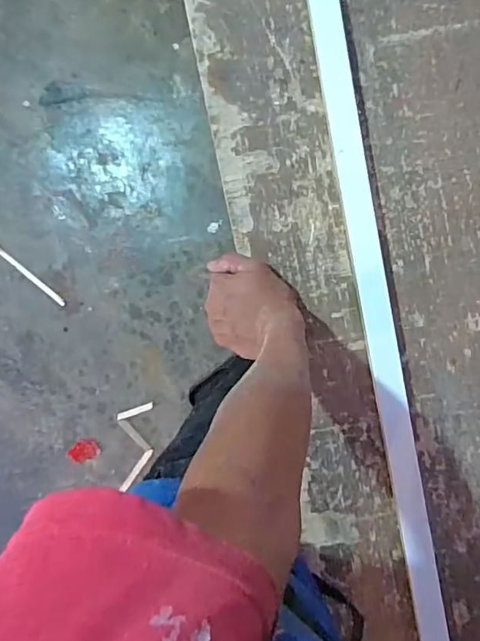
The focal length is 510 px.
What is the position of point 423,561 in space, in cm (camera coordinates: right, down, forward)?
(20.3, 26.3, 55.9)

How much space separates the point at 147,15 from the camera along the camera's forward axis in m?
1.284

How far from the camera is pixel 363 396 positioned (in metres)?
0.564

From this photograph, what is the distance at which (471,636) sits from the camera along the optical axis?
58.3 cm

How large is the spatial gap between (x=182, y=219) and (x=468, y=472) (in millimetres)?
986

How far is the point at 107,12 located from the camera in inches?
50.92

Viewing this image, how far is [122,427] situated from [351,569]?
3.071 ft

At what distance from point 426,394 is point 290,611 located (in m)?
0.259

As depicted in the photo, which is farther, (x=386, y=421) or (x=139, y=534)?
(x=386, y=421)

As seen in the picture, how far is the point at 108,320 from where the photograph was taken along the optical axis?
1.395 metres

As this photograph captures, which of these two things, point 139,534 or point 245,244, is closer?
point 139,534

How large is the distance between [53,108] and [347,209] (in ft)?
3.562

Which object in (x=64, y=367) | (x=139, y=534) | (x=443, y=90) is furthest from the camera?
(x=64, y=367)

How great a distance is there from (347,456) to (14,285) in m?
1.106

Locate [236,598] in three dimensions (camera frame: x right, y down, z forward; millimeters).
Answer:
(0, 114, 216)

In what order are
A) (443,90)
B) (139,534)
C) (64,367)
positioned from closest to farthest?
(139,534)
(443,90)
(64,367)

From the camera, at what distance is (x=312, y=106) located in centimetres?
53.5

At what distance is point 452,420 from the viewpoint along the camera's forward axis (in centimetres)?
56.1

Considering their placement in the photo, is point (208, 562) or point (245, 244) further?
point (245, 244)

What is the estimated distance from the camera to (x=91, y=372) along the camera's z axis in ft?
4.625

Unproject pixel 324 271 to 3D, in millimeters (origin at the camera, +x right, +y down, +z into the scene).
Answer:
(95, -55, 554)

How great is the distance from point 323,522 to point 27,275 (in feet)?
3.551

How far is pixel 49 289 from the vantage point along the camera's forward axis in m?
1.385
